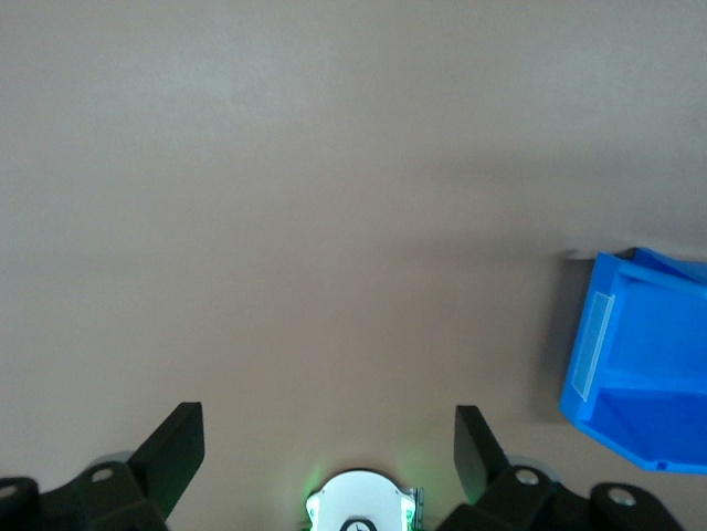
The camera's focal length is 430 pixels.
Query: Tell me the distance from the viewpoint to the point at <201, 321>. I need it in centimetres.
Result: 62.1 cm
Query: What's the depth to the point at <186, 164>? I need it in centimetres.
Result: 54.7 cm
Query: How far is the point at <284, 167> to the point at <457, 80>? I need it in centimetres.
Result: 23.6 cm
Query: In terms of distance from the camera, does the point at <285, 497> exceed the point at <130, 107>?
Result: Yep
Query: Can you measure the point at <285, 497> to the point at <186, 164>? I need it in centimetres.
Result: 56.5 cm
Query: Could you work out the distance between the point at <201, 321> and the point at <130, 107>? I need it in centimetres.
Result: 29.6 cm
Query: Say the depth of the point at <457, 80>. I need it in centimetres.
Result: 50.9 cm
